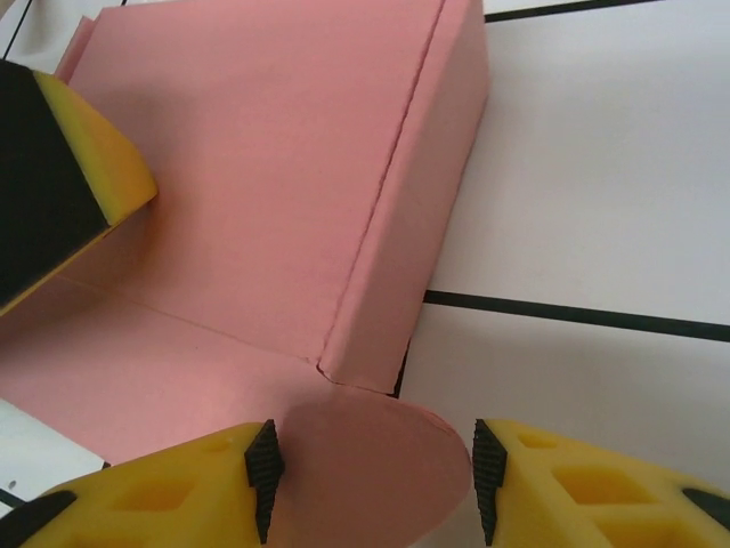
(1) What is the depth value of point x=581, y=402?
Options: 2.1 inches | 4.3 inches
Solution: 4.3 inches
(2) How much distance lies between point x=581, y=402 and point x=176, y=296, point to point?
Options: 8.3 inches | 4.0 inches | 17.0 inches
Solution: 4.0 inches
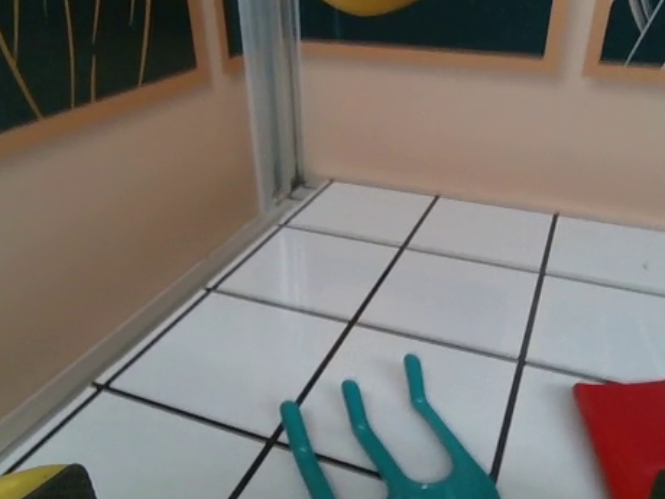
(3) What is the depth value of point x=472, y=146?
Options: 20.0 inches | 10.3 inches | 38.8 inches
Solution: 20.0 inches
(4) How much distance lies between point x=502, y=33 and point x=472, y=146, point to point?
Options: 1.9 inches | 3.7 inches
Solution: 3.7 inches
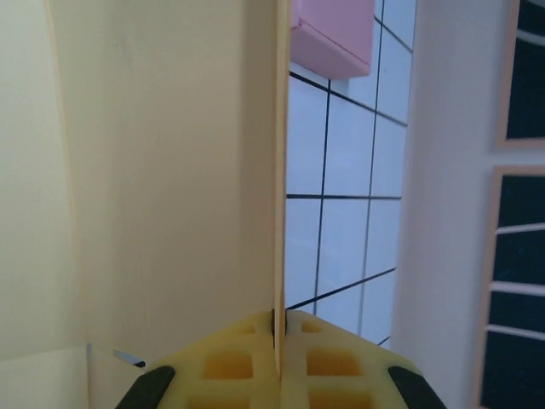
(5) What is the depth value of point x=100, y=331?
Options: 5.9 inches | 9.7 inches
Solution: 5.9 inches
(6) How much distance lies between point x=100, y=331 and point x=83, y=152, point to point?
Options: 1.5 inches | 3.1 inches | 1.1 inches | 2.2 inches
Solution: 3.1 inches
